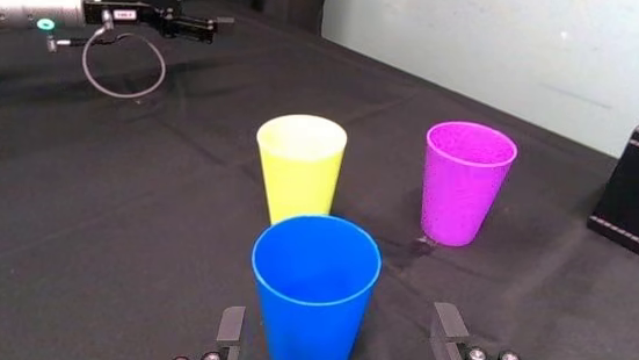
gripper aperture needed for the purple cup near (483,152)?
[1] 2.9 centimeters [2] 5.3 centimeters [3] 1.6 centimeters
[2]
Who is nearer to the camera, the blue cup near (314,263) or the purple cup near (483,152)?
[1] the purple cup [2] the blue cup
[2]
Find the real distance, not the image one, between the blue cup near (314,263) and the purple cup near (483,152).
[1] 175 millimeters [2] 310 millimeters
[1]
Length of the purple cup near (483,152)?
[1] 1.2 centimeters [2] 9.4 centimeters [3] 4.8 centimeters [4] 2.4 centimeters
[2]
